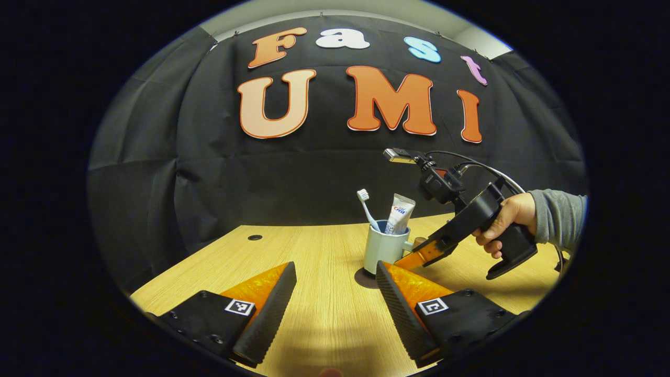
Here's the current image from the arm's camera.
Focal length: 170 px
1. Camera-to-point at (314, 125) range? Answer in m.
0.536 m
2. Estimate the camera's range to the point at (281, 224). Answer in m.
0.635 m
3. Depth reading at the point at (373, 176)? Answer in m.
0.606 m
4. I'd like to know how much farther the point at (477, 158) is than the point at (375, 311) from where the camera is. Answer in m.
0.390 m
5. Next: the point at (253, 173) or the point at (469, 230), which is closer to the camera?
The point at (469, 230)
